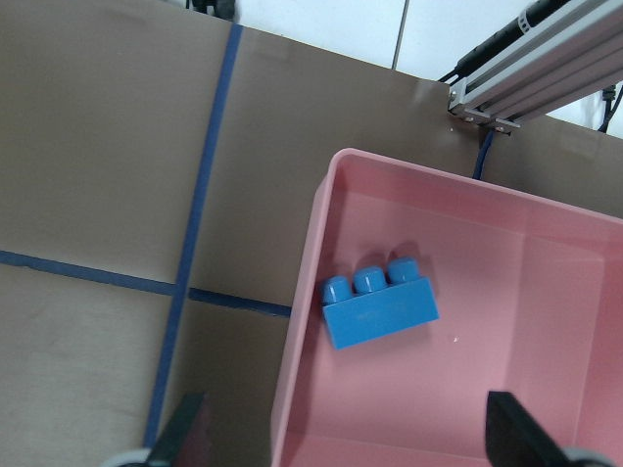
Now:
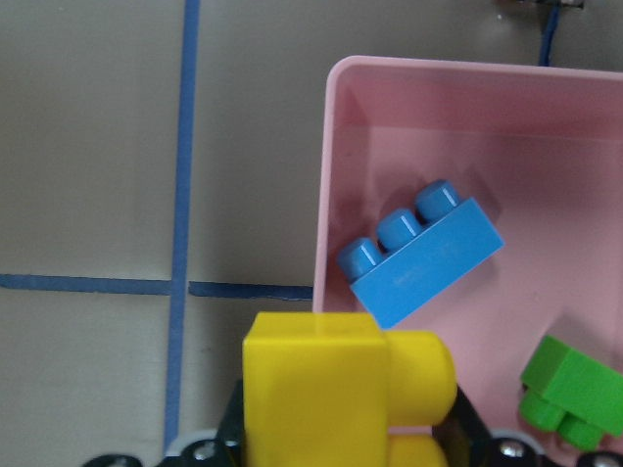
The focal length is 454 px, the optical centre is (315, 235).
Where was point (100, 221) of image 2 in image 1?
[126, 228]
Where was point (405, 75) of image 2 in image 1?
[385, 168]
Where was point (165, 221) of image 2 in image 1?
[179, 237]
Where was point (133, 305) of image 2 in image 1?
[140, 300]
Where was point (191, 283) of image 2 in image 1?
[191, 289]
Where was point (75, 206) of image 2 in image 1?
[108, 213]
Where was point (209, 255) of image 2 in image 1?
[209, 269]
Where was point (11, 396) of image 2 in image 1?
[19, 361]
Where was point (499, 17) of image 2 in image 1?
[451, 129]
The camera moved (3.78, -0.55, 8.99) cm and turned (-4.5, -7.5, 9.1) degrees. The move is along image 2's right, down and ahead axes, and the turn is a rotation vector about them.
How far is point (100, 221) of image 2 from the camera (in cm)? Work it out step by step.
In image 1: (126, 228)
Lens distortion: small
With the camera's turn undone = (126, 228) rotated by (4.5, 7.5, -9.1) degrees = (190, 218)
Disparity in x = 190 - 100 = 90 px
Pixels from centre = 190 - 315 = -125 px
Depth = (focal length * move right - pixels from centre * move ahead) / disparity = (454 * 3.78 - (-125) * 8.99) / 90 = (1716.12 - (-1123.75)) / 90 = 2839.87 / 90 = 31.6 cm
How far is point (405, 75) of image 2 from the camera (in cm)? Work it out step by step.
In image 1: (385, 168)
Lens distortion: small
With the camera's turn undone = (385, 168) rotated by (4.5, 7.5, -9.1) degrees = (434, 113)
Disparity in y = 113 - 75 = 38 px
Pixels from centre = 113 - 235 = -122 px
Depth = (focal length * move down - pixels from centre * move ahead) / disparity = (454 * (-0.55) - (-122) * 8.99) / 38 = (-249.7 - (-1096.78)) / 38 = 847.08 / 38 = 22.3 cm
